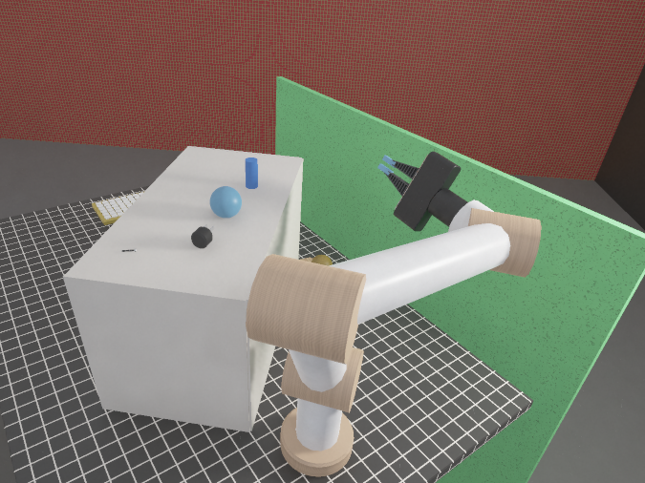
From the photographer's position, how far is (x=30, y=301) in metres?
1.068

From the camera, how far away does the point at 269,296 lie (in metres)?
0.460

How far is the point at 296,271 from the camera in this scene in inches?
18.67

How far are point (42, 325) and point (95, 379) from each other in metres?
0.305

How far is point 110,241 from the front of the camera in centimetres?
76.4

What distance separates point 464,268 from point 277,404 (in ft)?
1.478

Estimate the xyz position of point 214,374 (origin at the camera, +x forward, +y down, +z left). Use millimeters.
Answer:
(753, 215, 174)

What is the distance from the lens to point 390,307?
55.1cm

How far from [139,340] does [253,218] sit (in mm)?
285

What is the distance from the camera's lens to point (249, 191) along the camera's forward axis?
944 millimetres

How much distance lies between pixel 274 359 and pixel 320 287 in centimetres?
56.0

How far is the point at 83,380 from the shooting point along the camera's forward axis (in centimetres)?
89.1

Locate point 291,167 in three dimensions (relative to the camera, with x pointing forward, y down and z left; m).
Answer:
(1.054, -0.164, 0.068)

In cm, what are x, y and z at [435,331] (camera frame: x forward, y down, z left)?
(108.1, 20.5, -25.5)

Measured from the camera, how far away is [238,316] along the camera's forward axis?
679mm

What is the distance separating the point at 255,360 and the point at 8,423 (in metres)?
0.456

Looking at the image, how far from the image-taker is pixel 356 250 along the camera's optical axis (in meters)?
1.616
